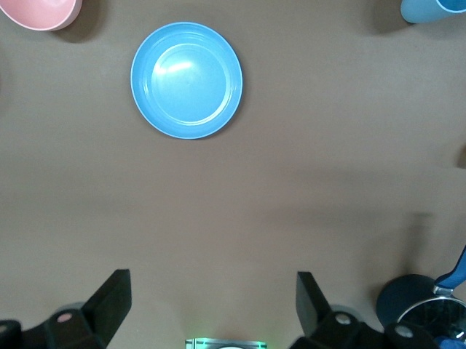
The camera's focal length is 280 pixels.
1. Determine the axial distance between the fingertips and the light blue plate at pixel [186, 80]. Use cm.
37.2 centimetres
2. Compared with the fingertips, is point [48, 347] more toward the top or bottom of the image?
bottom
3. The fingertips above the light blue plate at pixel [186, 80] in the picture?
no
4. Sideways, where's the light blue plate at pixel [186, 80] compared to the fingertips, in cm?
left 7.4 centimetres
